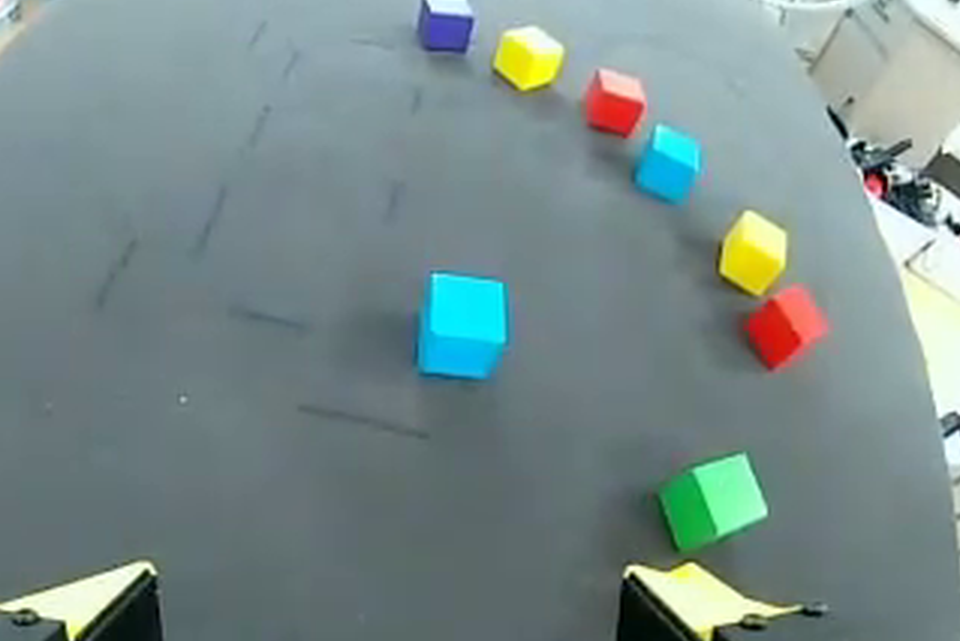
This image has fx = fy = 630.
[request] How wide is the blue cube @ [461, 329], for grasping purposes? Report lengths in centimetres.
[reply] Just about 3.4 cm.
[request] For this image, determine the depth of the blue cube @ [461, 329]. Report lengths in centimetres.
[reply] Maybe 24.5 cm.
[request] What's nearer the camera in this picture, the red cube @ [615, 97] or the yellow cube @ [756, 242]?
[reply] The yellow cube, by the look of it.
